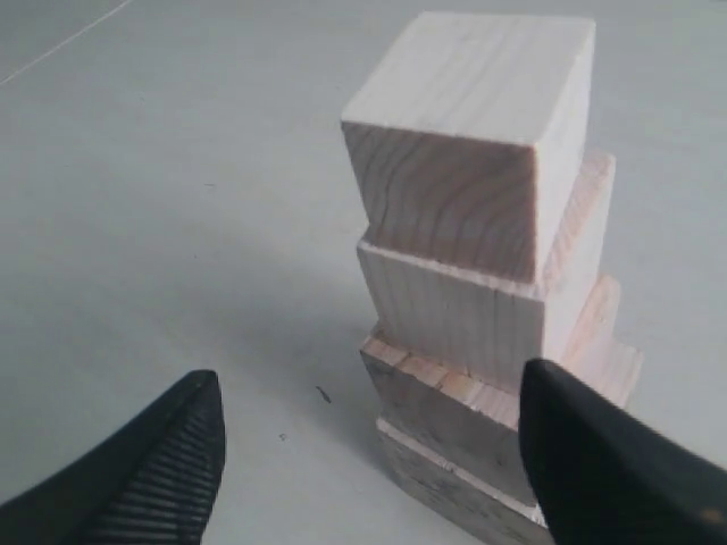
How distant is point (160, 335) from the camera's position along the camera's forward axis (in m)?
0.384

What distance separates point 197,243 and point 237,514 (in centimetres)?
21.2

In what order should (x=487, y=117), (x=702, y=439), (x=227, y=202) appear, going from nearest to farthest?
(x=487, y=117) → (x=702, y=439) → (x=227, y=202)

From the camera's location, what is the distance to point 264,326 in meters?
0.370

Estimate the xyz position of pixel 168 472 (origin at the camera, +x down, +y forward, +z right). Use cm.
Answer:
(3.6, 9.1, -3.1)

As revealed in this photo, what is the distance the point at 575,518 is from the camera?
0.310 feet

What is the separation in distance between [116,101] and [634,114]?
0.509 m

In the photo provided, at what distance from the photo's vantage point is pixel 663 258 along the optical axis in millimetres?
339

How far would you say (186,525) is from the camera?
98mm

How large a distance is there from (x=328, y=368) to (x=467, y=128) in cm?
26.0

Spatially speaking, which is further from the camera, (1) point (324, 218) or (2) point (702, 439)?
(1) point (324, 218)

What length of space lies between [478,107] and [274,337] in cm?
28.4

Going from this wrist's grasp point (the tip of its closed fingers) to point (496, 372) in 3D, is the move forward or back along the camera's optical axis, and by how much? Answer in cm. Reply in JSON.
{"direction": "forward", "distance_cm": 3.2}

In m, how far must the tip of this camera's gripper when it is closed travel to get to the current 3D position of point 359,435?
0.198

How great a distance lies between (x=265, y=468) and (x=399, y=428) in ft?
0.404

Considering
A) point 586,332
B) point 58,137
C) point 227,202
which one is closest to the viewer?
point 586,332

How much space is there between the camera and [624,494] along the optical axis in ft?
0.253

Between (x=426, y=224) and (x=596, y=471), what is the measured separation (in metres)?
0.057

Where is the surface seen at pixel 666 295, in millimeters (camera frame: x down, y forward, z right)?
(26, 322, 174)

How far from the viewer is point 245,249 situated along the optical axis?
0.421 metres

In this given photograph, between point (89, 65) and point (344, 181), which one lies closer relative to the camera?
point (344, 181)

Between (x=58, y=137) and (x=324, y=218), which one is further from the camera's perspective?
(x=58, y=137)

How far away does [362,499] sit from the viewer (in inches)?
11.21

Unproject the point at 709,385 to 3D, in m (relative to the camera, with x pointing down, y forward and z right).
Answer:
(0.068, 0.285, 0.175)

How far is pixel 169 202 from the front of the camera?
1.568 feet

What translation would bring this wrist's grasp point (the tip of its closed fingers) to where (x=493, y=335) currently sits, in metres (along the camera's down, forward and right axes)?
(-0.013, 0.017, 0.031)

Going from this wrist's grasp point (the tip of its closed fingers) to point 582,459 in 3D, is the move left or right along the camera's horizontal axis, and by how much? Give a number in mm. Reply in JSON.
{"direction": "right", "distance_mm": 34}
